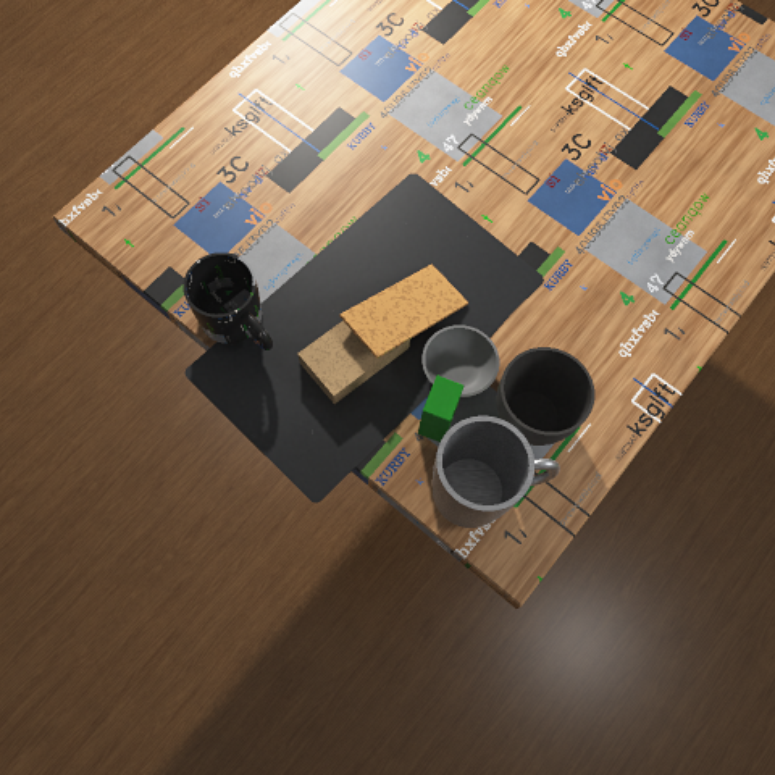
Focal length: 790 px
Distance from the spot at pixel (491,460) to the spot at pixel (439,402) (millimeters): 90 millimetres
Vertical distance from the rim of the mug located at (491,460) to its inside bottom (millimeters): 109 millimetres
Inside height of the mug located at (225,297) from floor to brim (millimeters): 65 millimetres
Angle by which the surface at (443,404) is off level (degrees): 0°
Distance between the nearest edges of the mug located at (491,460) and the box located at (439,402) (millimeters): 13 millimetres
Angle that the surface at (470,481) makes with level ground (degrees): 0°
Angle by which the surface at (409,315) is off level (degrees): 17°
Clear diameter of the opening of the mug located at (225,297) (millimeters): 68 millimetres
